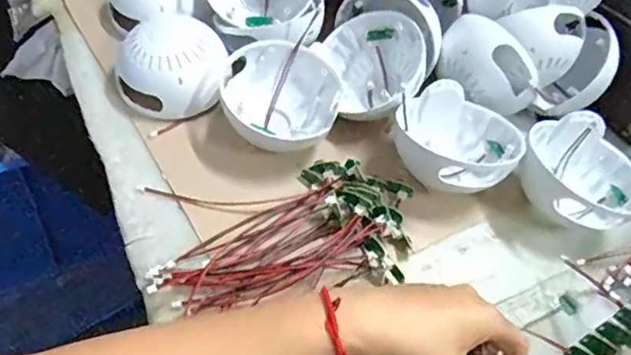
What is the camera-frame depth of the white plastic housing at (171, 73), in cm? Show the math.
Edge pixels: (114, 64), (225, 64)
Physical size parallel to the image plane ~ 11.0 cm
Size in pixels = 225 - 114 = 111 px
Focal length ~ 560 px
Depth = focal length * physical size / size in pixels = 560 * 11.0 / 111 = 55.5 cm
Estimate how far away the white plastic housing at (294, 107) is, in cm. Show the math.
Edge pixels: (220, 95), (341, 95)
Physical size parallel to the image plane ~ 11.6 cm
Size in pixels = 341 - 220 = 121 px
Depth = focal length * physical size / size in pixels = 560 * 11.6 / 121 = 53.7 cm
